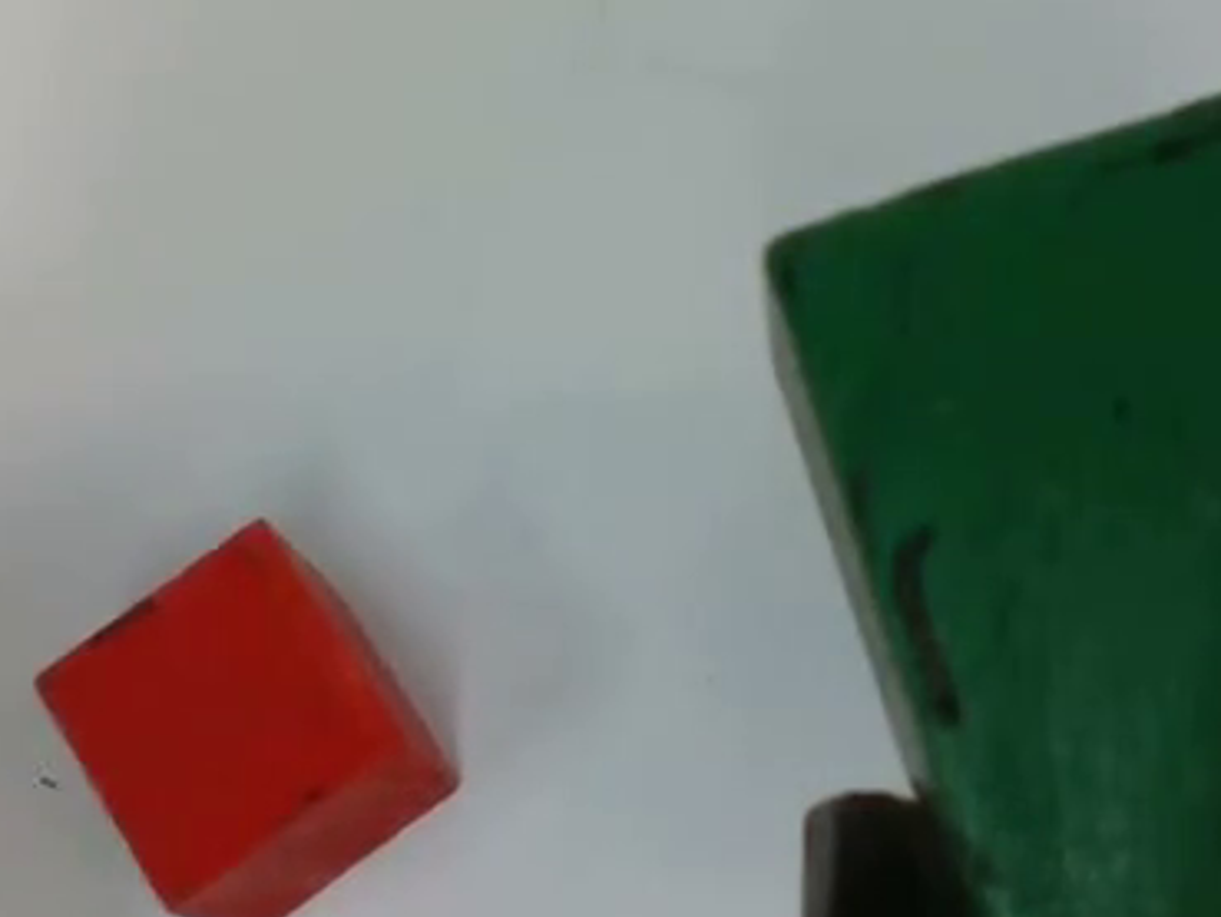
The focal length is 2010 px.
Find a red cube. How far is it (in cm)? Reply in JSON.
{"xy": [253, 749], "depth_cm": 34.5}
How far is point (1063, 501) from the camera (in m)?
0.097
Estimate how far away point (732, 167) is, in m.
0.427
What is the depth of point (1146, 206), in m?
0.100
